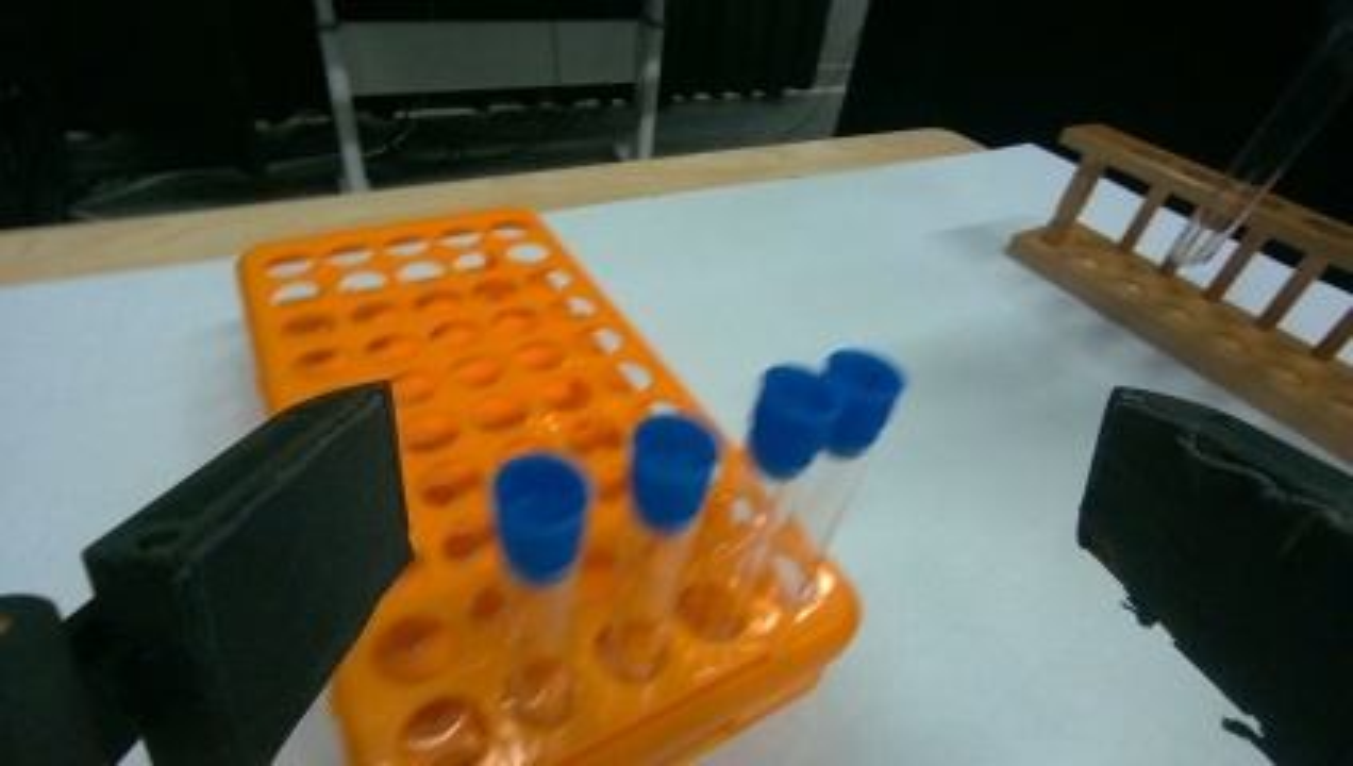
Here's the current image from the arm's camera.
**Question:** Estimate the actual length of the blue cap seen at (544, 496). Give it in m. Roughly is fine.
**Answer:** Around 0.02 meters long.

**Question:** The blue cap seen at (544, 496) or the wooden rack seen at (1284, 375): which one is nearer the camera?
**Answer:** The nearer one is the blue cap.

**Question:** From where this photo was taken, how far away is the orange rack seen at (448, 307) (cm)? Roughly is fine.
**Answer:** Roughly 26 centimeters.

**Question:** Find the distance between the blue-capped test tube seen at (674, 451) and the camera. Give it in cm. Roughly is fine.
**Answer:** I'd say 12 centimeters.

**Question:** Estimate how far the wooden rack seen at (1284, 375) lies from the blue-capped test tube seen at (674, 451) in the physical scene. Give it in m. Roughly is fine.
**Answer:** Best guess: 0.40 meters.

